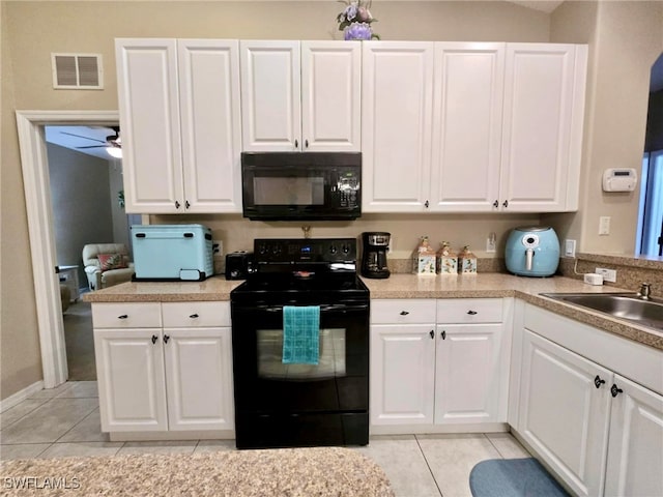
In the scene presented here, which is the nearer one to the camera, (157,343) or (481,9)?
(157,343)

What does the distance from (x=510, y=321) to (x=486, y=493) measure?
0.90 m

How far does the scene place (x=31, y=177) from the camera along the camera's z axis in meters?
2.37

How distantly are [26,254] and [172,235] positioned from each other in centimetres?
136

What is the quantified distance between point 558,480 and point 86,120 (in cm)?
379

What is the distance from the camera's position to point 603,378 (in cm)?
131

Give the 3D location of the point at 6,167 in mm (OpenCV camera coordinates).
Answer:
(-2370, -593, 2273)

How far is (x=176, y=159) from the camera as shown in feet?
6.66

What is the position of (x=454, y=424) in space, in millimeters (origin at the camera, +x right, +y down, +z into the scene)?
(765, 1095, 1942)

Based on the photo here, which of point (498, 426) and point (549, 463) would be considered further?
point (498, 426)

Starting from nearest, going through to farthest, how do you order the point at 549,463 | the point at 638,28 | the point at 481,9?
the point at 549,463
the point at 638,28
the point at 481,9

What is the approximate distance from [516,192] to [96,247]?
21.0 ft

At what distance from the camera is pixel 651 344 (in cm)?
113

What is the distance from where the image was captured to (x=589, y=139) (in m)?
2.03

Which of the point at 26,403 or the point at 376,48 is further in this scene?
the point at 26,403

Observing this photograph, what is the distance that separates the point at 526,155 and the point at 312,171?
144 cm

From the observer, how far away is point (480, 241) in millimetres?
2463

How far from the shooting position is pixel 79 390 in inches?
98.7

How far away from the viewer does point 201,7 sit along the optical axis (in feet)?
7.45

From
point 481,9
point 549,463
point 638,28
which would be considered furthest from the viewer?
point 481,9

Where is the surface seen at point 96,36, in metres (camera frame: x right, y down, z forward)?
(-1.72, -1.55, 2.29)

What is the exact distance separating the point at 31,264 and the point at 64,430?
4.18ft

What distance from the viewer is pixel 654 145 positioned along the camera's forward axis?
12.5 ft
